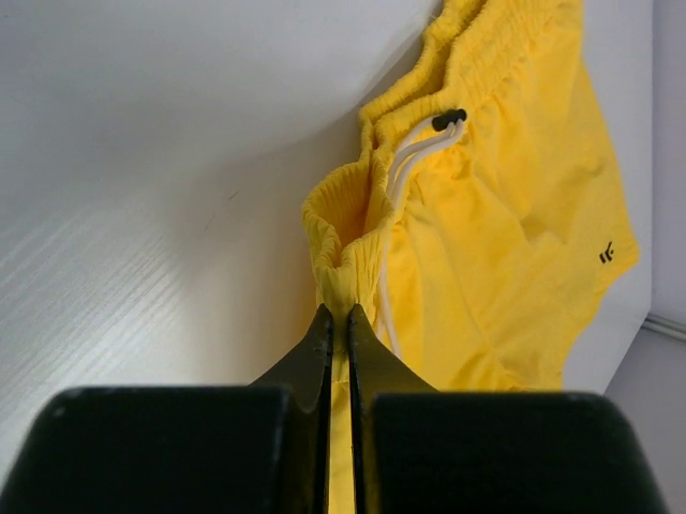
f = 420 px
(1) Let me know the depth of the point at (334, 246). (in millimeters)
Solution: 152 millimetres
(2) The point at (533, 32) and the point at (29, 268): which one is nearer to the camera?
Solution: the point at (29, 268)
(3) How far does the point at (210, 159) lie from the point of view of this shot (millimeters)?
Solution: 199 millimetres
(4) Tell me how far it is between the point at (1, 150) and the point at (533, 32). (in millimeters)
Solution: 342 millimetres
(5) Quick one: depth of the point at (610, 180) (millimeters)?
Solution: 484 millimetres
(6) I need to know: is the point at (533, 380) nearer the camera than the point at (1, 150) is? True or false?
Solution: false
